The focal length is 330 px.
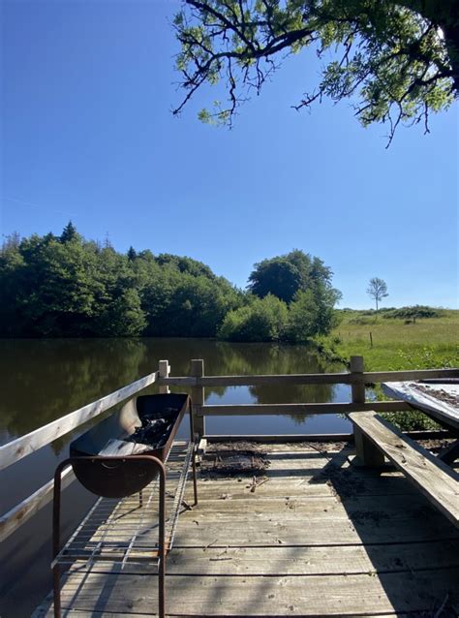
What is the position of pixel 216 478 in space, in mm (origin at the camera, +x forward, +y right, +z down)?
(3129, -124, 1605)

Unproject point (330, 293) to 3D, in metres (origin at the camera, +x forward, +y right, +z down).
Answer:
(30.31, 9.31, -1.38)

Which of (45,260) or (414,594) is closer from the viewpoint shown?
(414,594)

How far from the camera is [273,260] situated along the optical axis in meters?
56.7

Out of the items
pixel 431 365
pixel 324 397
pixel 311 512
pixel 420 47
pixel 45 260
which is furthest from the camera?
pixel 45 260

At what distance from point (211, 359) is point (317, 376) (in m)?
16.8

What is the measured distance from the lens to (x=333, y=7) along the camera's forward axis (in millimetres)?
3080

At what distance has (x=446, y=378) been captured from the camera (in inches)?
142

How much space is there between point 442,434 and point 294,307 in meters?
28.3

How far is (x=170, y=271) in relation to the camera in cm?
5200

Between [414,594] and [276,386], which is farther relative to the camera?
[276,386]

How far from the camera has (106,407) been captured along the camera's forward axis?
2.61 metres

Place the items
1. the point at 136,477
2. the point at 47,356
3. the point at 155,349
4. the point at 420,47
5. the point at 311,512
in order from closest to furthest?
the point at 136,477
the point at 311,512
the point at 420,47
the point at 47,356
the point at 155,349

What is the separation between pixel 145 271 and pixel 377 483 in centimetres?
4840

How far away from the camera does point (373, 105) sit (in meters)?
3.81

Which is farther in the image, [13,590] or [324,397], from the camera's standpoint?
[324,397]

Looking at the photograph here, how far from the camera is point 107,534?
2264 mm

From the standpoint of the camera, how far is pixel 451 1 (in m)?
2.49

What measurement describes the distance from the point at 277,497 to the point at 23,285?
143 ft

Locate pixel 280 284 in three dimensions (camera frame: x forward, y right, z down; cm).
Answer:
(5369, 829, -402)

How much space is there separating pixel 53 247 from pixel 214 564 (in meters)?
44.1

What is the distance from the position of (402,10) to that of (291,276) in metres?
51.3

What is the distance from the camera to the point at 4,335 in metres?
38.5
